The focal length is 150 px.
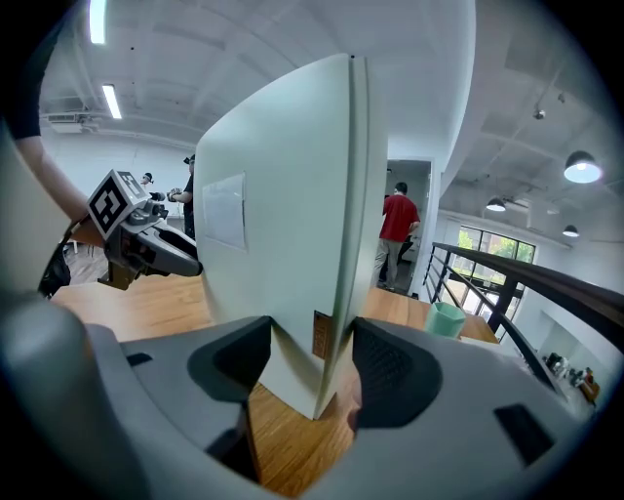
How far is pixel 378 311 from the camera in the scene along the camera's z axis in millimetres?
396

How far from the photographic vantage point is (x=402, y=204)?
184.6cm

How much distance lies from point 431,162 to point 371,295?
109.94 inches

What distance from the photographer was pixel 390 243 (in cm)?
203.2

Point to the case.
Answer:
(292, 226)

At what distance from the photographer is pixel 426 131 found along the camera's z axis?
179.0cm

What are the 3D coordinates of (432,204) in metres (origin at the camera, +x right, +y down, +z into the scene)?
(1.983, -0.699, 1.948)

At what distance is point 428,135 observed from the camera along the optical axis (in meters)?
1.786

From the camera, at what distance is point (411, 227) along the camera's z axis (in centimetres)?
185.9

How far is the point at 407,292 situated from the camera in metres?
2.366

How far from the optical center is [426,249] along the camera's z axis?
2.070 metres

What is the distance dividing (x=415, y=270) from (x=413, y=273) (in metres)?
0.063

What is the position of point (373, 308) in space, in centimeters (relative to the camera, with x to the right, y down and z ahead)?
(19.2, 18.6, 41.1)

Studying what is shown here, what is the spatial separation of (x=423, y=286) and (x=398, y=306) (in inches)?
109.89
